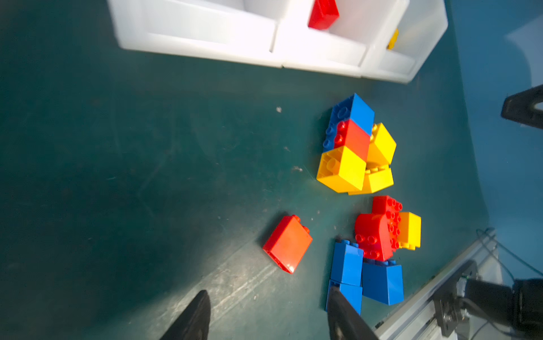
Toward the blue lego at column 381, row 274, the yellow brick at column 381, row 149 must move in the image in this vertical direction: down.
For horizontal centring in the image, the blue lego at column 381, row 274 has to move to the left.
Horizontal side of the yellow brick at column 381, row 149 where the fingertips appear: left
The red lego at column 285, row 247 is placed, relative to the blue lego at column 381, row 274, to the left in this shot.
